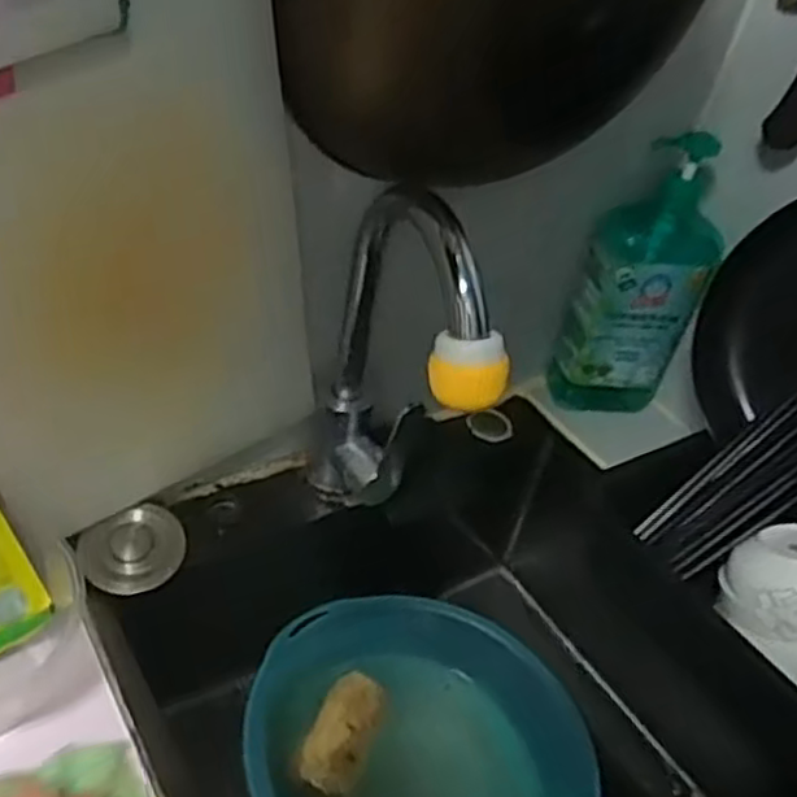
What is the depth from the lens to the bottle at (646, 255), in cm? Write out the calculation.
Edges: (710, 132), (574, 409)
True size across the line of sight ≈ 27.8 cm
Size in the image = √((710 − 574)² + (409 − 132)²) = 309 px
Focal length ≈ 870 px
Depth = focal length × true size ÷ size in the image = 870 × 27.8 ÷ 309 = 78.3 cm
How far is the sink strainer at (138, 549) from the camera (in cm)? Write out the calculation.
Edges: (83, 576), (183, 526)
True size across the line of sight ≈ 8.7 cm
Size in the image = √((183 − 83)² + (576 − 526)²) = 112 px
Depth = focal length × true size ÷ size in the image = 870 × 8.7 ÷ 112 = 67.6 cm
